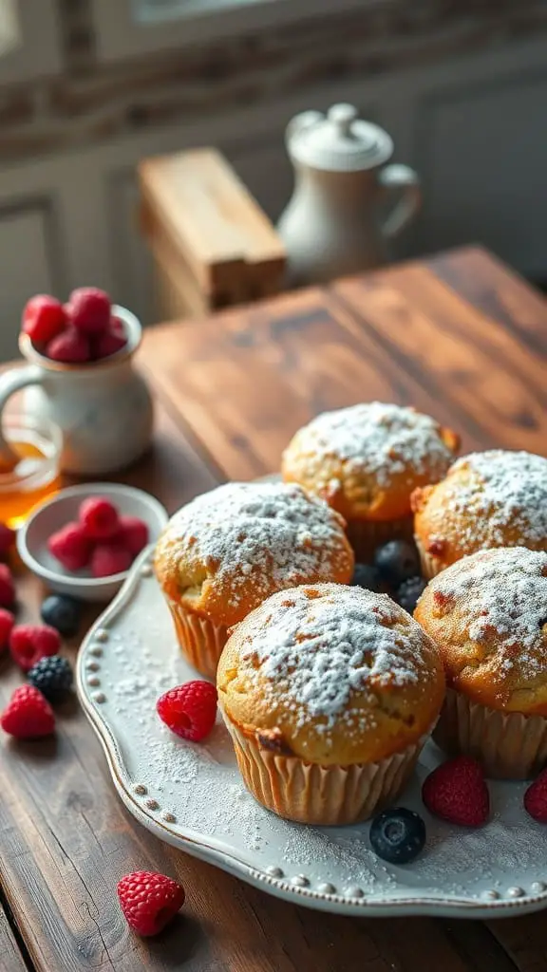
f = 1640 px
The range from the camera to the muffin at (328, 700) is 21.1 inches.
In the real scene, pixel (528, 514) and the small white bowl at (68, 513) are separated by 7.9 inches, point to point.
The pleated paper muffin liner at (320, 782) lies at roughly 21.3 inches from the camera.
